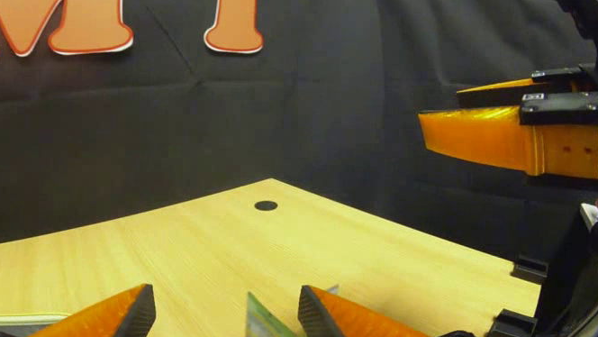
Query: In this picture, how far from the camera is the spot at x=210, y=212 (m)?
Result: 0.249 metres
Query: In this picture, how far from the camera is the spot at x=108, y=126 (m)?
Result: 0.182 metres
Query: In this picture, how far from the camera is the spot at x=187, y=38 (m)?
Result: 0.209 metres
Query: In this picture, how far from the camera is the spot at x=112, y=286 (m)?
Result: 0.131 metres
Query: In this picture, how far from the camera is the spot at x=21, y=248 (m)?
Result: 0.137 metres
Query: In this picture, how far from the camera is the spot at x=193, y=132 (m)?
Result: 0.246 metres
